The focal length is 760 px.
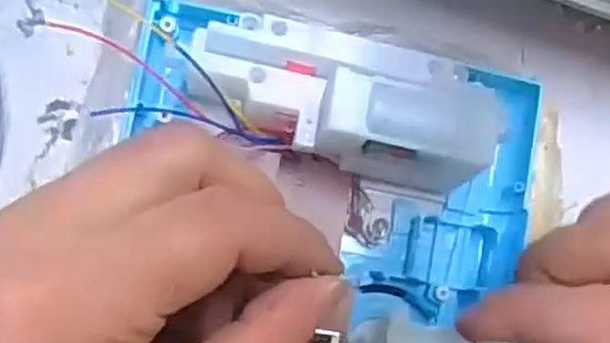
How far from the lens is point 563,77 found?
300 mm

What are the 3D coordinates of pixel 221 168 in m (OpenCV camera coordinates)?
(-0.020, 0.000, 0.190)

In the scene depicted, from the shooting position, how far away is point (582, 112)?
0.988 ft

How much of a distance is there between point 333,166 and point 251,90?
40mm

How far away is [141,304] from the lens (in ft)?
0.537

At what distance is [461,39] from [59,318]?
0.198m

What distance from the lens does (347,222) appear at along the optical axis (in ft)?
0.821

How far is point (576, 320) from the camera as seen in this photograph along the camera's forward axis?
0.183 metres

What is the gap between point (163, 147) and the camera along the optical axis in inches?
7.38

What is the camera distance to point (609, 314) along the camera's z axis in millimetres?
179

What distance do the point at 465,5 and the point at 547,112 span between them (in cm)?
6.6

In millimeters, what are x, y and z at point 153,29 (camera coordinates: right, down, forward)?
(-46, -43, 243)

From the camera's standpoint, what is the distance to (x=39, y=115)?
0.277 metres

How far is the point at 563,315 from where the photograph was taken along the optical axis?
18.6 centimetres

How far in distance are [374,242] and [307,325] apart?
2.41 inches

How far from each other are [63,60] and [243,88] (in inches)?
3.54

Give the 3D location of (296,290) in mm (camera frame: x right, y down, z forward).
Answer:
(-2, 31, 193)
